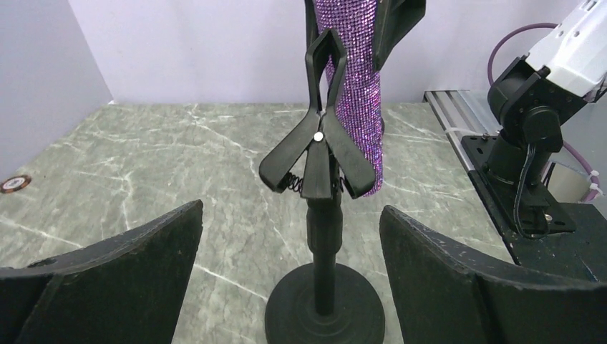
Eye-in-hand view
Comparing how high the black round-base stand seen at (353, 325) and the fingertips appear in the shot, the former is lower.
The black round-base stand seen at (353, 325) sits 17.5 centimeters from the gripper's fingertips.
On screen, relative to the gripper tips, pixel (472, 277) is lower.
